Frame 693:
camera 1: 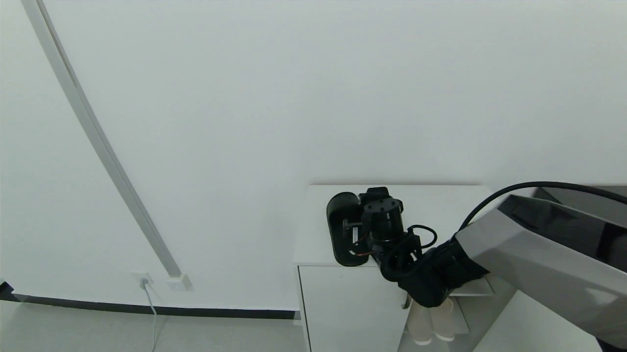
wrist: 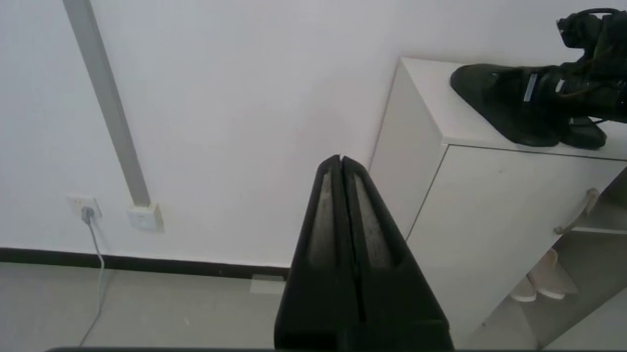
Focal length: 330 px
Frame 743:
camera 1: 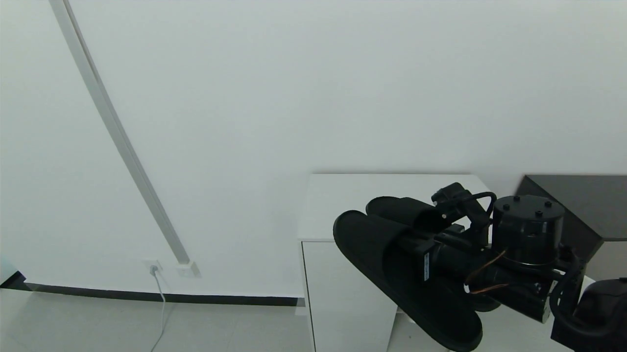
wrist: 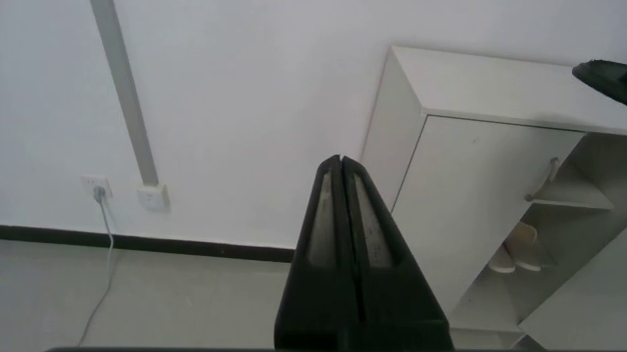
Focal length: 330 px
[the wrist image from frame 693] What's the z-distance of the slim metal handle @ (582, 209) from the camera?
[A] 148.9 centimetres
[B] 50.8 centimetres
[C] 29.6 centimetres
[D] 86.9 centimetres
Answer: C
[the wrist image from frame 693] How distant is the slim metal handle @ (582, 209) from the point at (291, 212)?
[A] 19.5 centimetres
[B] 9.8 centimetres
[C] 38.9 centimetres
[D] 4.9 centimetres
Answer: C
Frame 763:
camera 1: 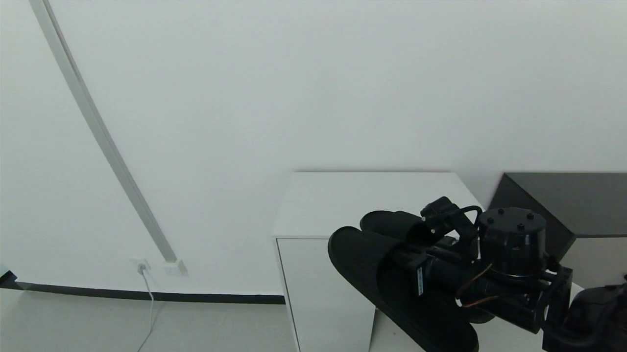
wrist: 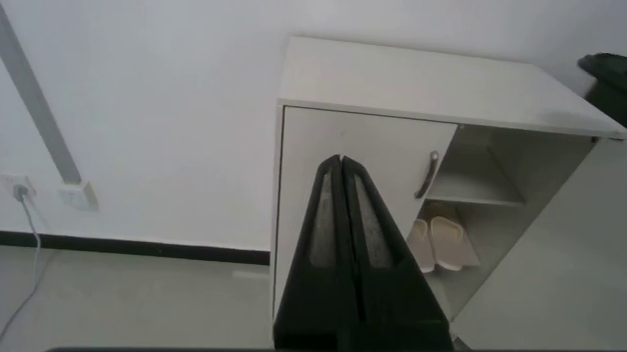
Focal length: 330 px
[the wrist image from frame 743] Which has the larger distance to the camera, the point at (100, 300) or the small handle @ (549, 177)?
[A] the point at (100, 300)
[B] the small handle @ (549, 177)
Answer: A
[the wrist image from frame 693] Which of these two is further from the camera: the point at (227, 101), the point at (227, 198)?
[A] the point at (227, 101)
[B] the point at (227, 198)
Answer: B
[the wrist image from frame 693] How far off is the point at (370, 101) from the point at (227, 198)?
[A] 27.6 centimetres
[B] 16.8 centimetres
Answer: A
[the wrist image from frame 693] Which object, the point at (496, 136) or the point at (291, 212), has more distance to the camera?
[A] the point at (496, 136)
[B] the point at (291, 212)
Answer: B
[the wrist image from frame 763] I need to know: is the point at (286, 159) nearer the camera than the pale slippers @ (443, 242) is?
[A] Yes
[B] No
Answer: A
